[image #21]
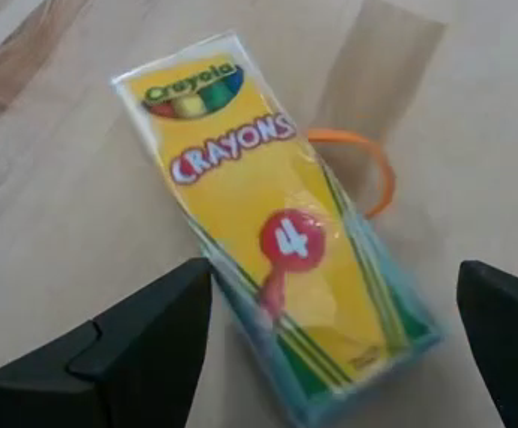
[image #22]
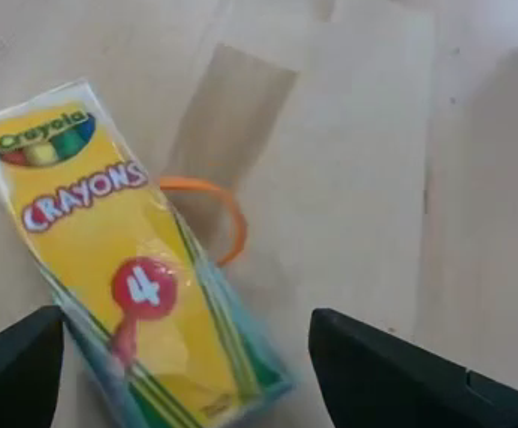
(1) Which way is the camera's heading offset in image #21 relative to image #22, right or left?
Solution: left
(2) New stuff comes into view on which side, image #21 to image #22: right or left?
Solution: right
